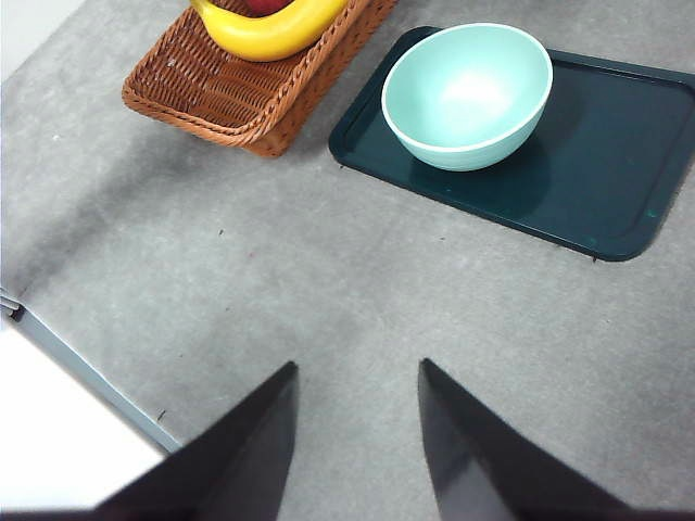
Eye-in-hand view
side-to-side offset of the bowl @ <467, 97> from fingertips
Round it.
Right 0.09 metres
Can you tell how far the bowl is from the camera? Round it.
~0.40 metres
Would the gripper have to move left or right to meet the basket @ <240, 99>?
Left
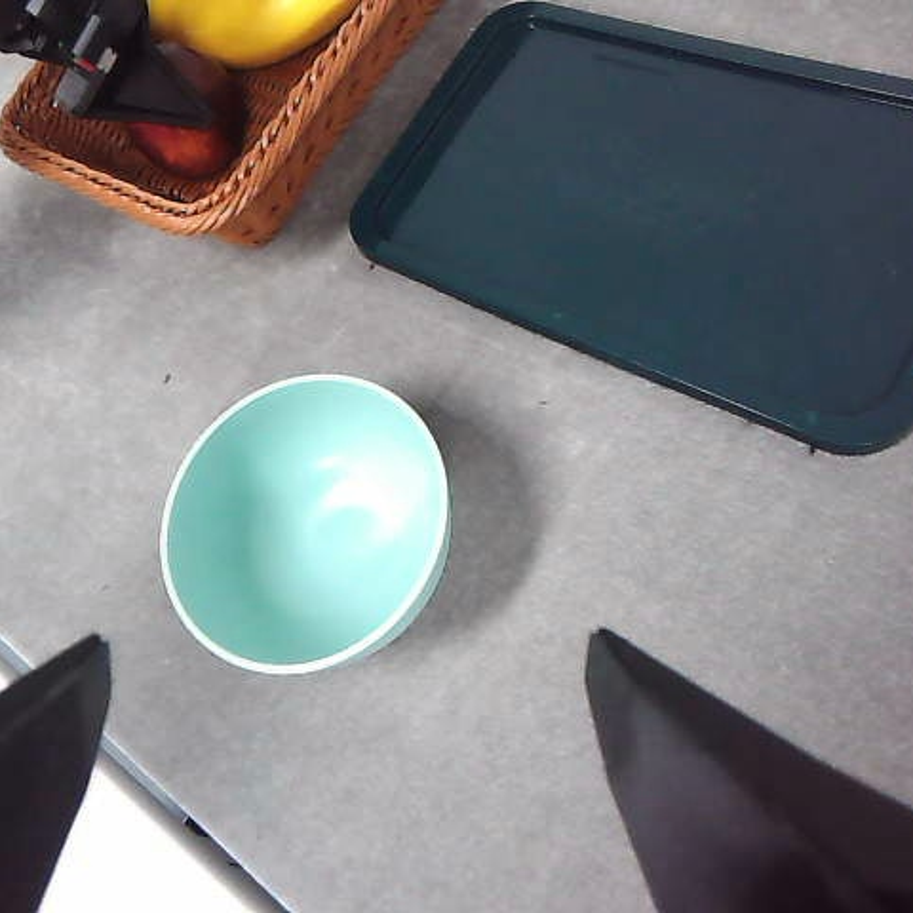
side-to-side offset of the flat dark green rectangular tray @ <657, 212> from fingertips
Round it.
Right 0.14 metres
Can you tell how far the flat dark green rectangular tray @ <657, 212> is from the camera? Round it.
~0.38 metres
